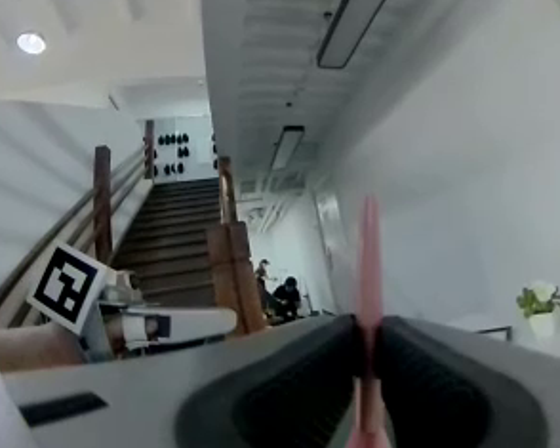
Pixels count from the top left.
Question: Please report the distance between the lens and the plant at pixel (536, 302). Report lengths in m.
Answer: 0.51 m

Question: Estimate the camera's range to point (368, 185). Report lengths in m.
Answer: 2.60 m

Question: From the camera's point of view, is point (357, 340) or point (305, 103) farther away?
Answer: point (305, 103)

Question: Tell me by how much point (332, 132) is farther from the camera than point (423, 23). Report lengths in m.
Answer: 1.86 m

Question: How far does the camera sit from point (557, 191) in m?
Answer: 0.83 m

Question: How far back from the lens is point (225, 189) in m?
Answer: 2.93 m

